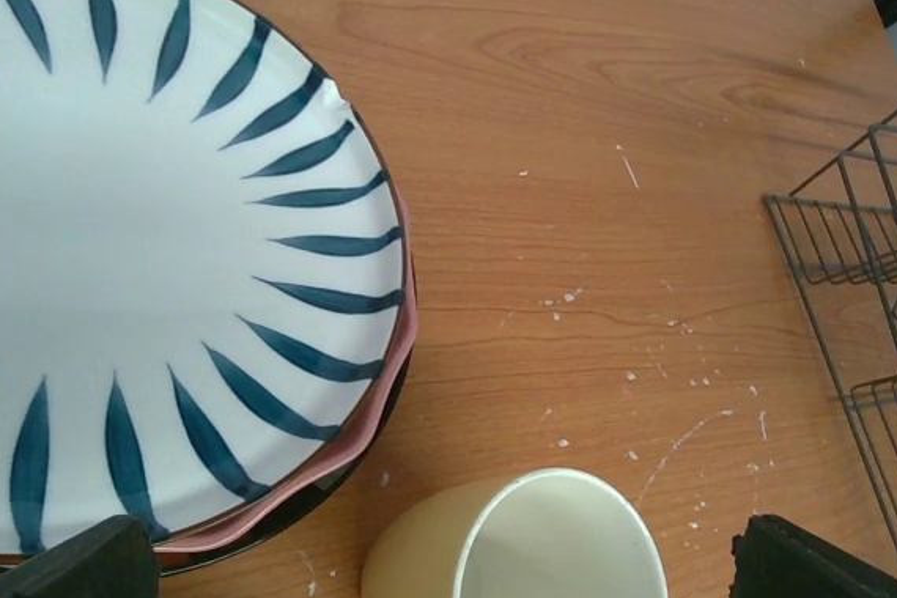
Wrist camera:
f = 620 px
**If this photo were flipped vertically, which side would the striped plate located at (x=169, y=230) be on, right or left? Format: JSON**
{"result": "left"}

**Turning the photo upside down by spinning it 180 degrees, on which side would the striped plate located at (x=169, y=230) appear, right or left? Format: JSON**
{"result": "right"}

